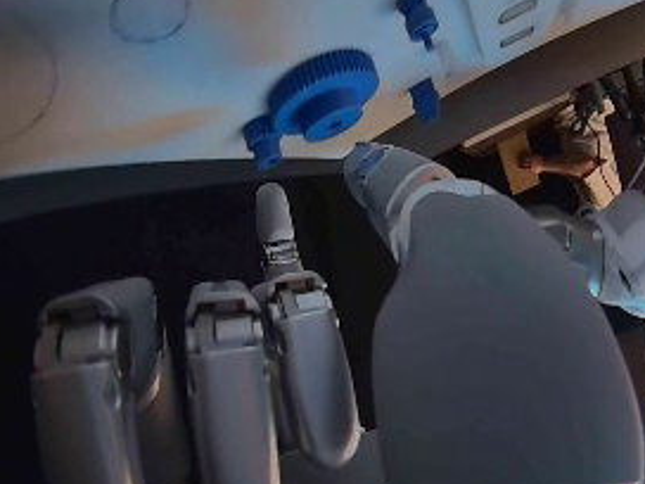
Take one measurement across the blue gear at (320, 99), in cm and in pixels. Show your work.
Actual span ≈ 5.7 cm
Edges: (273, 123), (374, 72)
Apparent span = √((374 − 273)² + (123 − 72)²) = 113 px
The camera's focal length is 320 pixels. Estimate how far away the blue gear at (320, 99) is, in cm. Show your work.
Depth = focal length × actual span / apparent span = 320 × 5.7 / 113 = 16.1 cm
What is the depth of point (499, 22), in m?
0.152
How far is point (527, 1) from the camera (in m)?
0.136
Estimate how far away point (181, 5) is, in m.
0.075
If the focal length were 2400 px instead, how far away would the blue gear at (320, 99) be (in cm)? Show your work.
Depth = focal length × actual span / apparent span = 2400 × 5.7 / 113 = 121.1 cm
